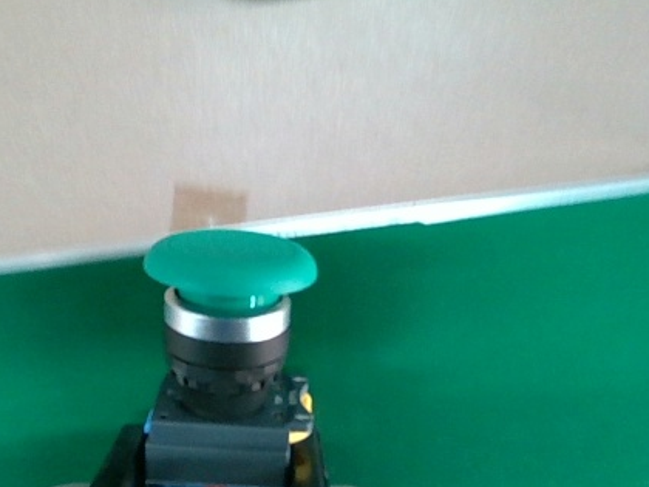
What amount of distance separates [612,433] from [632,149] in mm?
118

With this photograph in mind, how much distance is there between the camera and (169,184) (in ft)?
0.76

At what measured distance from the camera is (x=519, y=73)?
9.40 inches

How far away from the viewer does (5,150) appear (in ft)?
0.73

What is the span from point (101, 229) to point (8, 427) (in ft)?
0.29

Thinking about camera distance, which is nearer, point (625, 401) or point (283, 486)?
point (283, 486)

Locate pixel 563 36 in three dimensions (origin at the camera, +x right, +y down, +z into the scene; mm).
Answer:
(91, -79, 239)

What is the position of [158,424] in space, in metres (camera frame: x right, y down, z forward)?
(-0.038, 0.041, 0.133)

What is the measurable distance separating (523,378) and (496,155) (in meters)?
0.10

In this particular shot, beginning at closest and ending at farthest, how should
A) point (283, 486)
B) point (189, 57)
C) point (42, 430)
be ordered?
point (283, 486)
point (42, 430)
point (189, 57)

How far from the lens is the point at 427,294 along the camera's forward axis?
17.2 centimetres

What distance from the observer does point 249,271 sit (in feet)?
0.43

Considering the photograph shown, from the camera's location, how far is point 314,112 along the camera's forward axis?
0.23 m

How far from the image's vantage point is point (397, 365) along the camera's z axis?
0.570ft

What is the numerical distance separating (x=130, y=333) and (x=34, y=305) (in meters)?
0.03

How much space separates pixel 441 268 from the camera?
171 millimetres

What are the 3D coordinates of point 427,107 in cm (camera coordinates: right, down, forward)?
(3.9, -5.3, 23.7)

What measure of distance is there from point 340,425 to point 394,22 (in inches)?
5.91

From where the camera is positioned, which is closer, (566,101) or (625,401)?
(625,401)

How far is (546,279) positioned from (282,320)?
3.22 inches

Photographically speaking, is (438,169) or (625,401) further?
(438,169)

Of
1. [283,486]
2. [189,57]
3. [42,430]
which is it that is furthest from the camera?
[189,57]

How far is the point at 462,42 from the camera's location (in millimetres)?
235
